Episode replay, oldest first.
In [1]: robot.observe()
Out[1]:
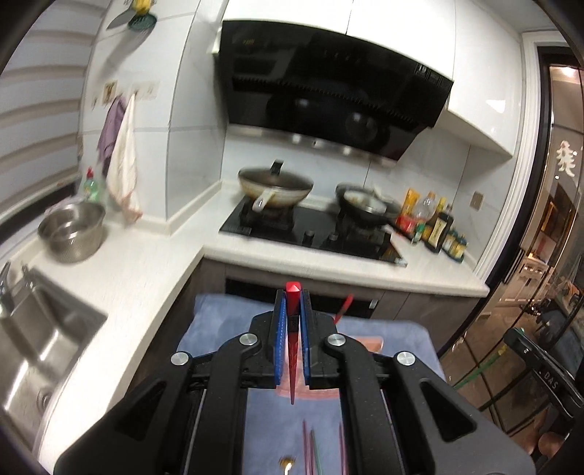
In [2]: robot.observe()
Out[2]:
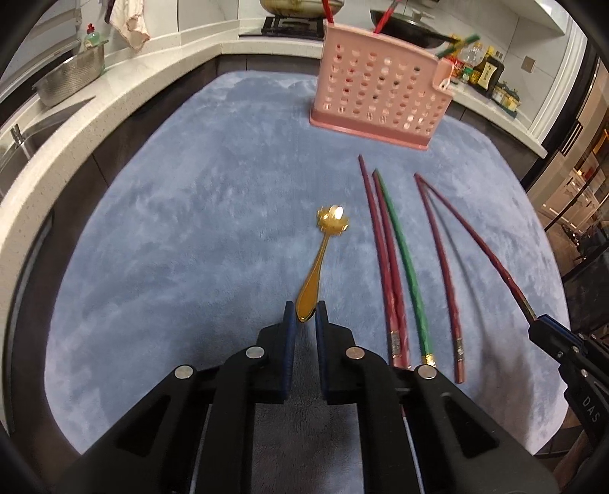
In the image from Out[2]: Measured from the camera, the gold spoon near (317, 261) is 17.9cm away.
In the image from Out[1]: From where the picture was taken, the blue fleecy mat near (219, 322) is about 51.3cm away.
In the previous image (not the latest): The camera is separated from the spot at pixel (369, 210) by 84.8cm.
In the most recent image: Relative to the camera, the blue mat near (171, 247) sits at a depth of 17.2cm.
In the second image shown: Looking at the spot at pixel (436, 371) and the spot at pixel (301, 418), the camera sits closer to the spot at pixel (436, 371).
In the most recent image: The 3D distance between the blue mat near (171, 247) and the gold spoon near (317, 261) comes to 12.1cm.
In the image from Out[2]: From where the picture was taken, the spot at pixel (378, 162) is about 26.1cm away.
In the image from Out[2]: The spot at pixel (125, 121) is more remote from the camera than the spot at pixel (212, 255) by 7.5cm.
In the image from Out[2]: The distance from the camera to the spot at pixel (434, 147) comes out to 31.3cm.
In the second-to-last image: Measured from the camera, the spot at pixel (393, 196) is 120.1cm away.
